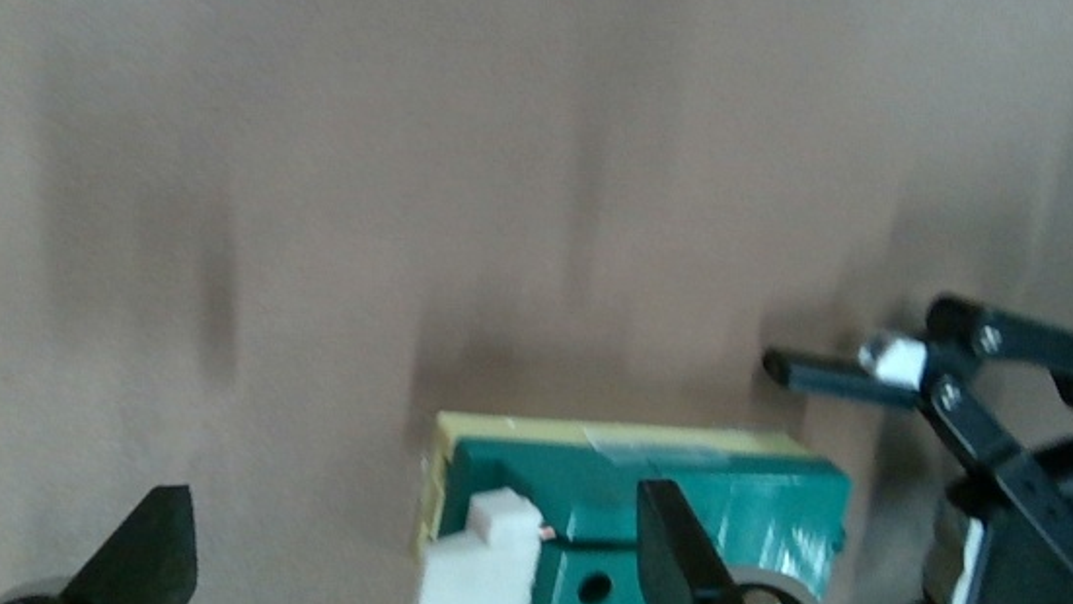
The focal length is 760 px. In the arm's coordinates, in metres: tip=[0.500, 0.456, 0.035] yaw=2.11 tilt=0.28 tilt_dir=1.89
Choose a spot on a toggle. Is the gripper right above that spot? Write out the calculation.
Toggle: pixel (472, 603)
Where the gripper would land: (384, 419)
Offset right in the image ≈ 0.011 m
Offset up in the image ≈ -0.025 m
Image right, in the arm's axes = (cos(yaw), sin(yaw)) = (cos(2.11), sin(2.11)) = (-0.513, 0.858)
Image up, in the arm's axes = (-sin(yaw), cos(yaw)) = (-0.858, -0.513)
Move = offset right × image right + offset up × image up = 0.011 × (-0.513, 0.858) + (-0.025) × (-0.858, -0.513) = (0.016, 0.022) m
New position = tip + move = (0.500, 0.456) + (0.016, 0.022) = (0.516, 0.478) m
Length of the move = √(0.016² + 0.022²) = 0.027 m
Lined up (within 0.02 m)? 0.027 ≥ 0.02, so no
